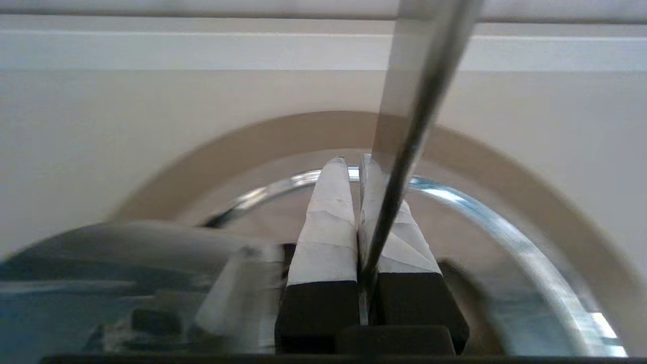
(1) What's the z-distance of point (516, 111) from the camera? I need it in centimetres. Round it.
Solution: 25 centimetres
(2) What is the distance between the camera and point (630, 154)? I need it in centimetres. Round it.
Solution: 24 centimetres
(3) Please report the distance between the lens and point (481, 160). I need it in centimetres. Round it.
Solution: 22 centimetres
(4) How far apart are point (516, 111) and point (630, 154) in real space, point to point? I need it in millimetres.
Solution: 83 millimetres
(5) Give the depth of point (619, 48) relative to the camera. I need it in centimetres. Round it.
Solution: 26 centimetres
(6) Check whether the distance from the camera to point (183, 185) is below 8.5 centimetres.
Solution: No
